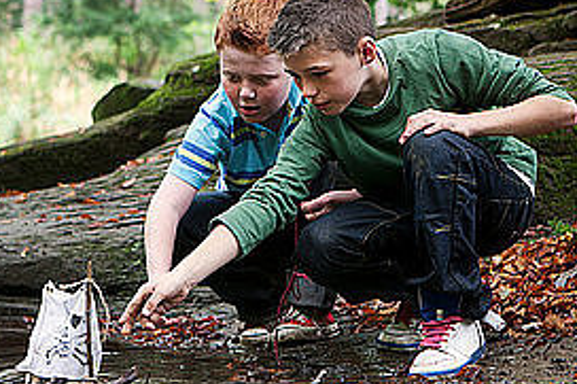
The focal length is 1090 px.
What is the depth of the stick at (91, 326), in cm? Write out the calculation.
Opposite edges: (90, 260), (94, 378)
Actual span ≈ 38.4 cm
Span in the image = √((94 - 90)² + (378 - 260)²) = 118 px
Distance = focal length · actual span / span in the image = 1090 · 38.4 / 118 = 354.7 cm
